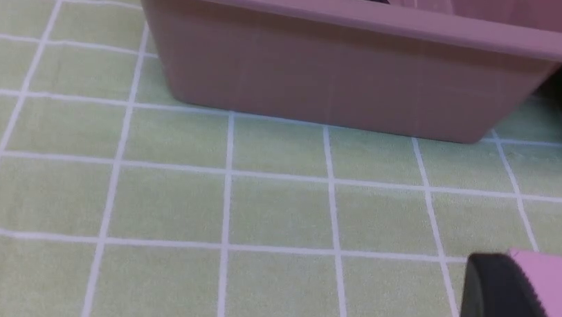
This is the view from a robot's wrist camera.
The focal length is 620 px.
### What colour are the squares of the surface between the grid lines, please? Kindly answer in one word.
Green

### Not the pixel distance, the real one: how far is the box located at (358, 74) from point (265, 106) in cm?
About 5.7 cm.

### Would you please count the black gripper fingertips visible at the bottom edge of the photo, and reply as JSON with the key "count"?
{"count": 1}

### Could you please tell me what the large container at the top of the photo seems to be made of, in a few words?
Smooth, rigid plastic

